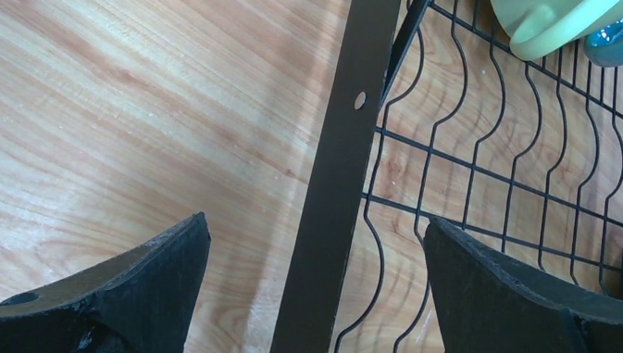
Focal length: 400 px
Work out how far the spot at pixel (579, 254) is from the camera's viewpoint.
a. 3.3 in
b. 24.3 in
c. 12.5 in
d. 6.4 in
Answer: c
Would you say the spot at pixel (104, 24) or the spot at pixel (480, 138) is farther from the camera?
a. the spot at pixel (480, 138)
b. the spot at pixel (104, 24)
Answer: a
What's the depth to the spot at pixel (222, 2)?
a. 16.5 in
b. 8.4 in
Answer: b
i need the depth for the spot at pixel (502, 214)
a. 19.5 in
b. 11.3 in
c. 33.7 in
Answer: b
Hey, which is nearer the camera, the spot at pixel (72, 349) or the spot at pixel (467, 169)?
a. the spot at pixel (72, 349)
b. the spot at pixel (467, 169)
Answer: a
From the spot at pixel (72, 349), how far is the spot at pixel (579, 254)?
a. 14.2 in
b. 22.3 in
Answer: a
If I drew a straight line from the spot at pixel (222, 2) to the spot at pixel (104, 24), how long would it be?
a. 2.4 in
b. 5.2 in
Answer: a
